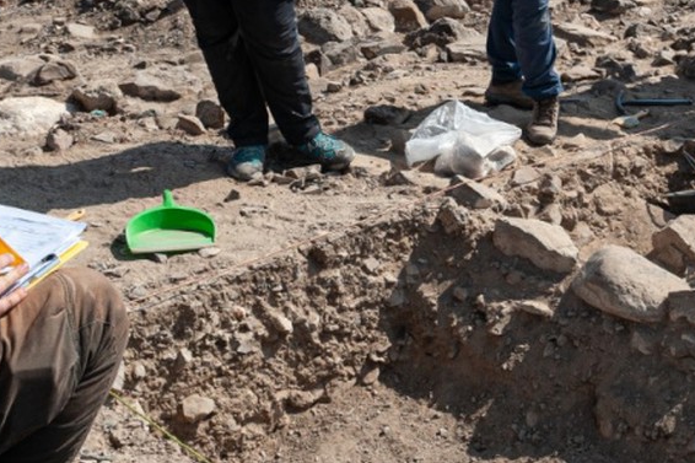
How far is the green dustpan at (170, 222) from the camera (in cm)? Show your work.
Endpoints: (125, 227), (215, 227)
Real size ≈ 27.9 cm
Size in pixels = 215 - 125 = 90 px
Focal length ≈ 1290 px
Distance from the camera = focal length × real size / size in pixels = 1290 × 27.9 / 90 = 399.9 cm
